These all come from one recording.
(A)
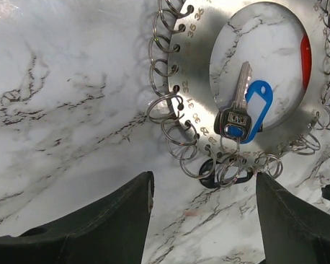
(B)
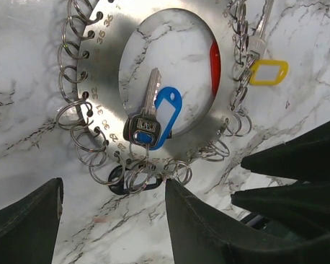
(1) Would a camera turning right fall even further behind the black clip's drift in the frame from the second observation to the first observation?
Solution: no
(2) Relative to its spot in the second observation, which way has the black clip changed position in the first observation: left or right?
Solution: right
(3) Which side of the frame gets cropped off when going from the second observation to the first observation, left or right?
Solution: right
